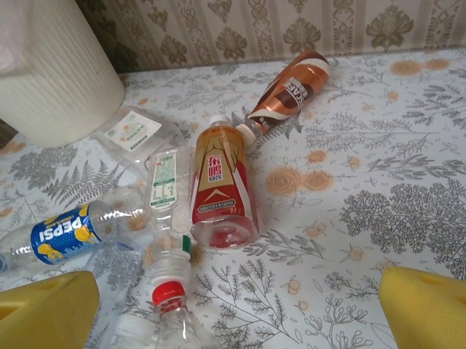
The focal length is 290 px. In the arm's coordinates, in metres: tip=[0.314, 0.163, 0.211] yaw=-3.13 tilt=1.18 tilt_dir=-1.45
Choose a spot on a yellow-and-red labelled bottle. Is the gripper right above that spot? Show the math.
Yellow-and-red labelled bottle: pixel (223, 216)
Spot straight below the gripper: below the image
Gap right in the image ≈ -0.048 m
Gap up in the image ≈ 0.116 m
Image right, in the arm's axes = (cos(yaw), sin(yaw)) = (cos(-3.13), sin(-3.13)) = (-1.000, -0.012)
Image up, in the arm's axes = (-sin(yaw), cos(yaw)) = (0.012, -1.000)
Move = gap right × image right + gap up × image up = -0.048 × (-1.000, -0.012) + 0.116 × (0.012, -1.000) = (0.049, -0.115) m
Goal = tip + move = (0.314, 0.163) + (0.049, -0.115) = (0.363, 0.048) m
Length of the move = √(0.049² + (-0.115)²) = 0.125 m
Lined up (within 0.02 m)? 0.125 ≥ 0.02, so no
